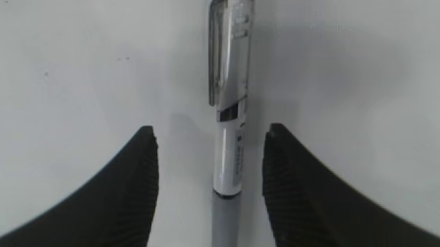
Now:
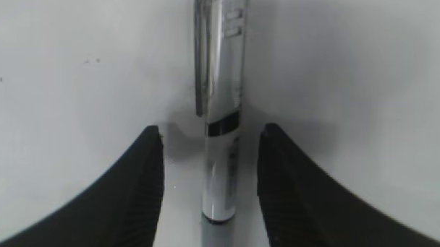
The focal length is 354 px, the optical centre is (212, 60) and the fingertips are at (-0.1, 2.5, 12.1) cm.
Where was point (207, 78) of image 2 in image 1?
[219, 73]
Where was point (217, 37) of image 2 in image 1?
[227, 38]
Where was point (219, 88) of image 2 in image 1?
[229, 81]
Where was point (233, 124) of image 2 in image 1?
[240, 111]
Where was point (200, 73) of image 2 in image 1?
[213, 69]
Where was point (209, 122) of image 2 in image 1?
[220, 109]
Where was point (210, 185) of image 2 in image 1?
[220, 164]
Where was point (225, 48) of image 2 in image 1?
[234, 47]
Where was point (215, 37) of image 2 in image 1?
[225, 38]
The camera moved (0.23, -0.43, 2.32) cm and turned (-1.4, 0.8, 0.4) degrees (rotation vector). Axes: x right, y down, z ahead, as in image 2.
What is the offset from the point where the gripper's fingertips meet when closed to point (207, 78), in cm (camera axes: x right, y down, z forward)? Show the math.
In image 1: (219, 73)
Lens distortion: small
Corrected for the turn = (219, 73) rotated by (1.4, -0.8, -0.4) degrees = (214, 64)
Disparity in y = 64 − 78 = -14 px
Pixels from centre = 64 − 60 = 4 px
Depth = (focal length × move down − pixels from centre × move ahead) ÷ disparity = (354 × (-0.43) − 4 × 2.32) ÷ (-14) = (-152.22 − 9.28) ÷ (-14) = -161.5 ÷ (-14) = 11.5 cm
Right of the camera = (x − centre x) × depth ÷ focal length = (207 − 212) × 11.5 ÷ 354 = -0.2 cm
Down from the camera = (y − centre y) × depth ÷ focal length = (78 − 60) × 11.5 ÷ 354 = 0.6 cm
Offset = (right, down, depth) − fingertips = (-0.2, 0.6, 11.5) − (-0.1, 2.5, 12.1) = (-0.1, -1.9, -0.6) cm
Would the fingertips close on that exact spot? no
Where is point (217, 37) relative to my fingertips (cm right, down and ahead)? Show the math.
In image 1: (227, 38)
Lens distortion: small
Corrected for the turn = (227, 38) rotated by (1.4, -0.8, -0.4) degrees = (222, 29)
Disparity in y = 29 − 37 = -8 px, too small to triangulate
Depth by eye ≈ 10.2 cm
Right of the camera = (x − centre x) × depth ÷ focal length = (217 − 212) × 10.2 ÷ 354 = 0.1 cm
Down from the camera = (y − centre y) × depth ÷ focal length = (37 − 60) × 10.2 ÷ 354 = -0.7 cm
Offset = (right, down, depth) − fingertips = (0.1, -0.7, 10.2) − (-0.1, 2.5, 12.1) = (0.2, -3.2, -1.9) cm
Would the fingertips close on that exact spot? no
